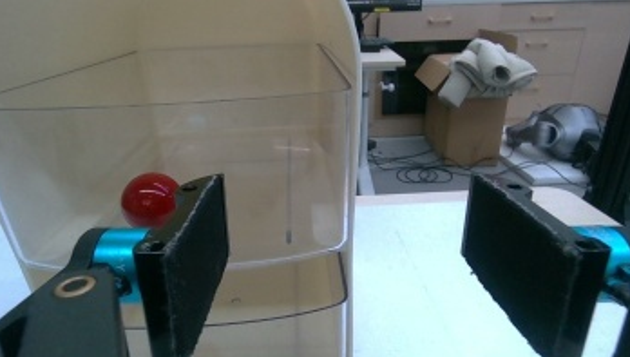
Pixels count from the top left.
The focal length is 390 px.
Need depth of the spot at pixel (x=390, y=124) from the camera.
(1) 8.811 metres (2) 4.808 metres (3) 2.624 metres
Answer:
3
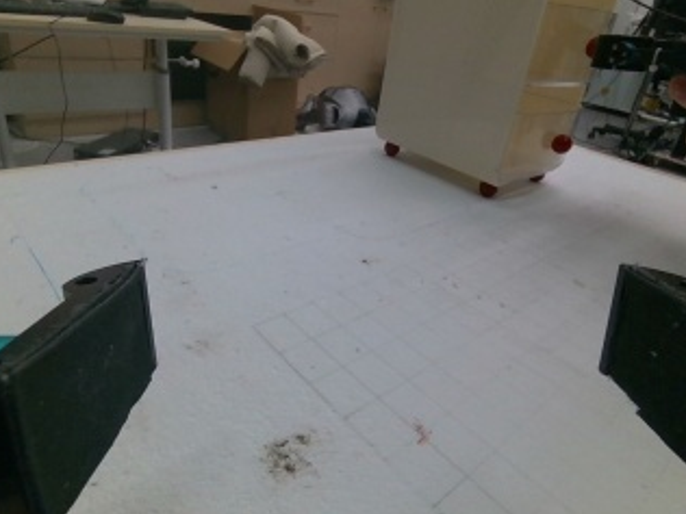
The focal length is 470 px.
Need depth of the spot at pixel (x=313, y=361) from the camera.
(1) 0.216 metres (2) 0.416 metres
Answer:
1
